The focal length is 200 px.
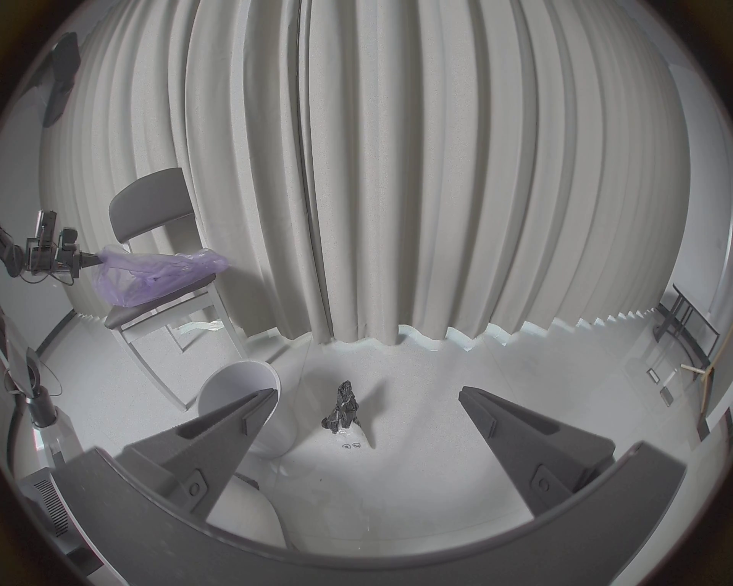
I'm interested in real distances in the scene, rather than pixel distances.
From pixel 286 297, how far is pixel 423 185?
622 millimetres

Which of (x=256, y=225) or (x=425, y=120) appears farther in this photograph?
(x=256, y=225)

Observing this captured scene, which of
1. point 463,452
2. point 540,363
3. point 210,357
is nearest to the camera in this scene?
point 463,452

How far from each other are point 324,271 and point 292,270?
133 mm

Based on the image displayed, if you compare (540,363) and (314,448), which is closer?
(314,448)

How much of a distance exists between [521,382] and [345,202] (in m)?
0.887

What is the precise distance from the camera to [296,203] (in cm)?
50.2

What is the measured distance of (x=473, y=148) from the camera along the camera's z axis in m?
0.415

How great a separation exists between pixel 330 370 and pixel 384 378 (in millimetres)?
210

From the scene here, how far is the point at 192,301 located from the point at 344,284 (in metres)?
0.472

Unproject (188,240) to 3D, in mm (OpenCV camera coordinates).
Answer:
(-809, -245, 688)

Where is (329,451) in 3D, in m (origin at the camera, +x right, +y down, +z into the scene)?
(-0.106, 0.451, 0.469)

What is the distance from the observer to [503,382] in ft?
2.015

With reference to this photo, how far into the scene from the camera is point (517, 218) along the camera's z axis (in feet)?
1.702

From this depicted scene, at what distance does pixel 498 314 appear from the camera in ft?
2.553

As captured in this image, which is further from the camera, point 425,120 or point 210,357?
point 210,357

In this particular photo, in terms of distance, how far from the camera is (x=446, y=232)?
0.566 meters

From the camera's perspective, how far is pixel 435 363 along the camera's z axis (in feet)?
2.392

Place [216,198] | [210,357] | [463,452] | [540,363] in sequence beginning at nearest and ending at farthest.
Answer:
1. [463,452]
2. [216,198]
3. [540,363]
4. [210,357]

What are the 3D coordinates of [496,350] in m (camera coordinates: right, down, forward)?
(0.565, 0.246, 0.746)

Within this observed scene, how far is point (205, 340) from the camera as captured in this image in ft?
2.689

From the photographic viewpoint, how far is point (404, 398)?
0.614m

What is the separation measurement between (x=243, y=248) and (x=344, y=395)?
24.72 inches
